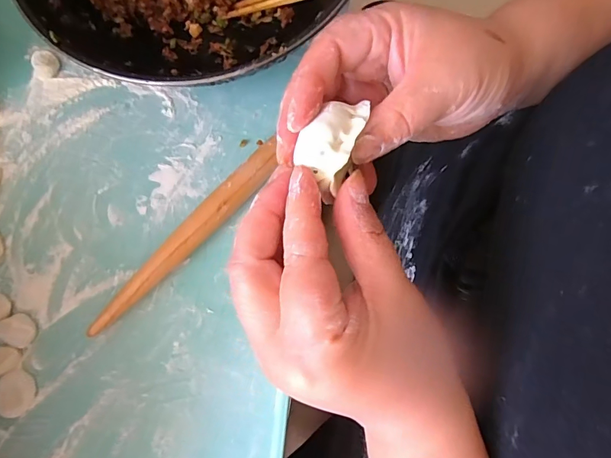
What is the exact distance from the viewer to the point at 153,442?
1.168 feet

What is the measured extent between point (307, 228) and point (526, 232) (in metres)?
0.110

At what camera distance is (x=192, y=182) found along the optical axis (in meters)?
0.400

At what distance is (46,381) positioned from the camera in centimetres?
36.9

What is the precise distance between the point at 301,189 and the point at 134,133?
314mm

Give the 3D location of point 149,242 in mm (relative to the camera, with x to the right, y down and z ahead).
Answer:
(-144, 13, 388)

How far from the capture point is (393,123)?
0.175 metres

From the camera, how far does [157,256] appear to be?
36.2 cm

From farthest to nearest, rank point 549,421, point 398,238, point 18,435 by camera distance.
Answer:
point 18,435 → point 398,238 → point 549,421

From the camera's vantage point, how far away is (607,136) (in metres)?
0.165

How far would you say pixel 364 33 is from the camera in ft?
0.583

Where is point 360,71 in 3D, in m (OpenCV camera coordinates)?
(0.026, -0.074, 0.192)

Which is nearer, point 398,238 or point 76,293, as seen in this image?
point 398,238

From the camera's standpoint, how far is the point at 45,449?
35.9 centimetres

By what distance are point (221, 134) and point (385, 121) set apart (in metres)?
0.263

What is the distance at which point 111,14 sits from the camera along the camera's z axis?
40.8cm

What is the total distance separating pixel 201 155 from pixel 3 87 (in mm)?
222

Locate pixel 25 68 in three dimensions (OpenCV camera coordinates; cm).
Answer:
(-28.9, -16.6, 43.8)

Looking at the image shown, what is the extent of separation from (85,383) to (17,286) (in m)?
0.110

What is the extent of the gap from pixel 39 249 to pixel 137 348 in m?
0.133

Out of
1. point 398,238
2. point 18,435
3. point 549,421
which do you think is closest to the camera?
point 549,421

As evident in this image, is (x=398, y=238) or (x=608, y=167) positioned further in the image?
(x=398, y=238)

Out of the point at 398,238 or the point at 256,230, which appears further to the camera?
the point at 398,238
